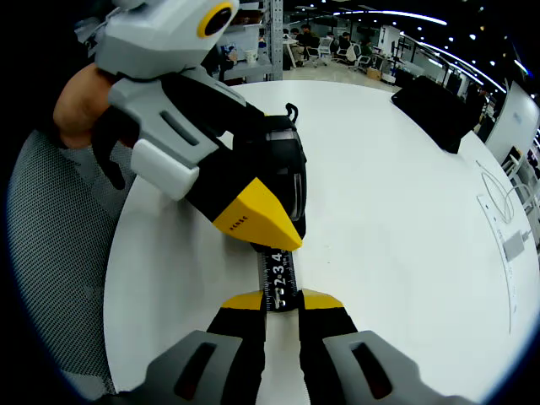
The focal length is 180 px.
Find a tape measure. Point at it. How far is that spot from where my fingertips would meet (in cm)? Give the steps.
Where the fingertips would meet: pixel (282, 289), depth ≈ 12.5 cm
Tape measure: pixel (276, 265), depth ≈ 12.0 cm
Ahead = object depth - fingertip depth = 12.0 - 12.5 = -0.5 cm
Right of the fingertips ≈ -0.4 cm
Down from the fingertips ≈ -2.2 cm
Distance = √(ahead² + right² + down²) = √((-0.5)² + (-0.4)² + (-2.2)²) = 2.3 cm
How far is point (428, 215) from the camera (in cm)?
15.8
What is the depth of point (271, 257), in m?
0.123
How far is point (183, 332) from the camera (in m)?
0.104
